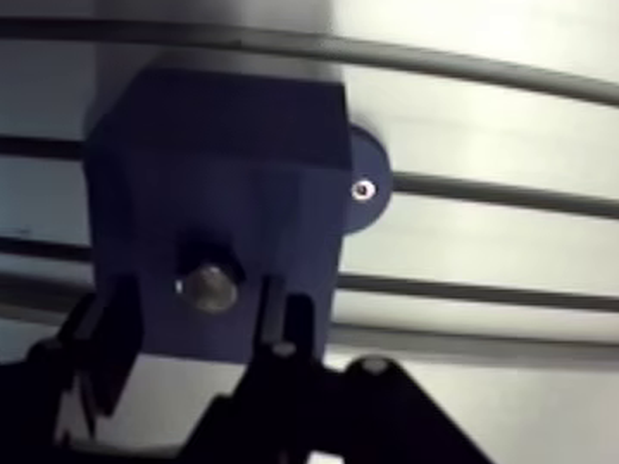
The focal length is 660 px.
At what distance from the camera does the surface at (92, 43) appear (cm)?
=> I'd estimate 22.6 cm.
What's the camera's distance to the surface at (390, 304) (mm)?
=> The depth is 288 mm.
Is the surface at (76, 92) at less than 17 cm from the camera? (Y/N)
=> N.
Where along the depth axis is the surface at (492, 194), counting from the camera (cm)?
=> Roughly 26.3 cm.
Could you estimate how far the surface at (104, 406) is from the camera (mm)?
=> Its depth is about 141 mm.
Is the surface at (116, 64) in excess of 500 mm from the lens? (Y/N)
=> N.
